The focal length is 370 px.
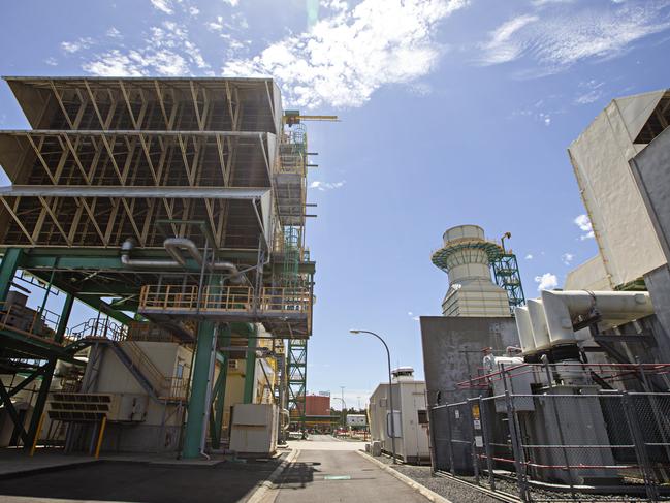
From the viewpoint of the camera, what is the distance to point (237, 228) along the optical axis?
25625 mm

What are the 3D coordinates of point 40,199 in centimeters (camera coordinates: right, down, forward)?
(-1879, -330, 2377)

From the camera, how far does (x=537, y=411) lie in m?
13.4

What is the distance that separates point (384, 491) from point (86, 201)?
2402cm

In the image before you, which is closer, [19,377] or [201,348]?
[201,348]

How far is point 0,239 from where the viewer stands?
2500 cm

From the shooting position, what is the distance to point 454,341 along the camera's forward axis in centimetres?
1833

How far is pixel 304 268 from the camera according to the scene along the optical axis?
91.4 ft

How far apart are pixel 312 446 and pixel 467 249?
111ft

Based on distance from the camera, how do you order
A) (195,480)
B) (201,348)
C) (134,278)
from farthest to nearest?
(134,278)
(201,348)
(195,480)

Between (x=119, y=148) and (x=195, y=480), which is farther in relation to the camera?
(x=119, y=148)

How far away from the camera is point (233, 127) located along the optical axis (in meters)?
25.2

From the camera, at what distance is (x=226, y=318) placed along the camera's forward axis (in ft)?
72.9

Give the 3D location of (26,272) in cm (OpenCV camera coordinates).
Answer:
(-2145, 143, 2586)

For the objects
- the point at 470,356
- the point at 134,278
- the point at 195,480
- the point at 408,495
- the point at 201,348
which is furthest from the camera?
the point at 134,278

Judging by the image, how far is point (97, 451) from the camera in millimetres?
18953

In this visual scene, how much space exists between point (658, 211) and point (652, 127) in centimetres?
1057

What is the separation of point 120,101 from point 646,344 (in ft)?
112

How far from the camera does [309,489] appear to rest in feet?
42.2

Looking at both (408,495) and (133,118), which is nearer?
(408,495)

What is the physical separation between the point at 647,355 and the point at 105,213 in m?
31.5

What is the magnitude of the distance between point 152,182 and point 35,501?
797 inches

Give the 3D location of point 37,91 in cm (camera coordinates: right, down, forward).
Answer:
(-2098, -1129, 2627)
